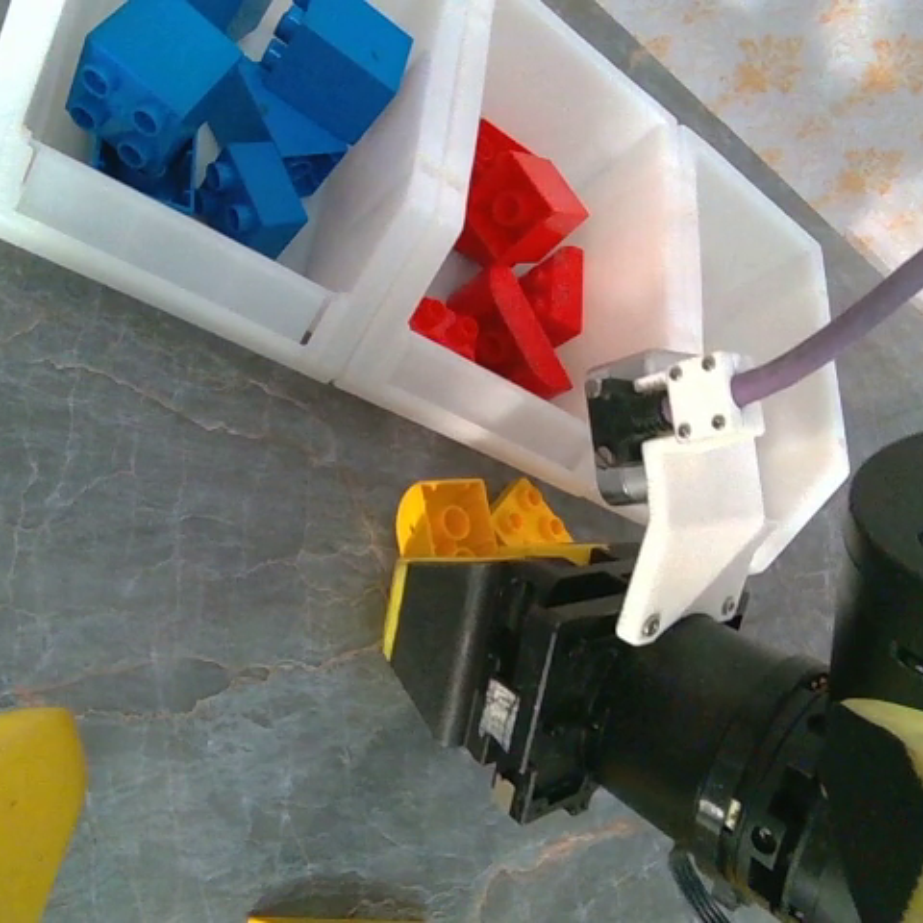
Q1. How would you describe where the blue brick seen at (247, 197) is, relative to the fingers, on all three gripper axes?
A1. Left 68 mm, up 42 mm, forward 197 mm

